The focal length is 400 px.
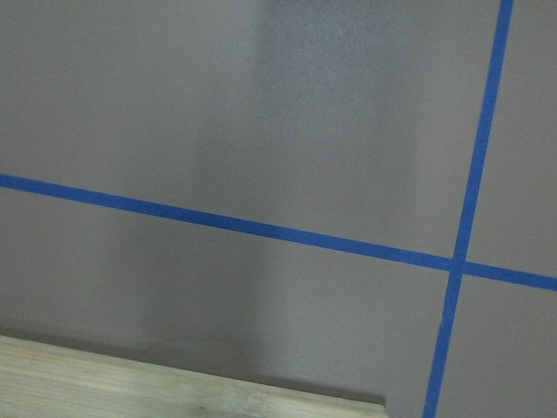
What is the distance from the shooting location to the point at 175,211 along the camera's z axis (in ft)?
1.027

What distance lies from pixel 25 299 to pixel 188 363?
0.136m

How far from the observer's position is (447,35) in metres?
0.315

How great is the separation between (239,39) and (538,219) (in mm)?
272

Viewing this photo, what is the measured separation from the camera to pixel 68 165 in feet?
1.030

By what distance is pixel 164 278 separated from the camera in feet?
1.024

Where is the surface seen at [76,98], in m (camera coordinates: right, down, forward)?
(-0.159, -0.085, 0.315)

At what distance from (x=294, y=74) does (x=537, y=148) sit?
19.8 centimetres

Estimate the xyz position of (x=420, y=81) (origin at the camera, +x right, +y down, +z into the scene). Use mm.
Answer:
(110, -99, 315)

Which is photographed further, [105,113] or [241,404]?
[105,113]

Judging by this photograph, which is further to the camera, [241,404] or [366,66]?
[366,66]

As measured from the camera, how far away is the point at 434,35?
31.5 cm

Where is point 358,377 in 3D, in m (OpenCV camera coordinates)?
(0.061, 0.131, 0.310)

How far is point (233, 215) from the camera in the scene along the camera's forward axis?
313mm

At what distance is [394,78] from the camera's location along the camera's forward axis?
315 millimetres

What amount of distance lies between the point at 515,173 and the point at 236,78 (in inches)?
9.05

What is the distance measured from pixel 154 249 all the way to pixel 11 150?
0.448ft

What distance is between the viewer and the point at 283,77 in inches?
12.40

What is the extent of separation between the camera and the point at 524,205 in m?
0.312

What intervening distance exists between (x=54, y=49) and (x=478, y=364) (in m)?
0.412

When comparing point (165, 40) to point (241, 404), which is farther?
point (165, 40)
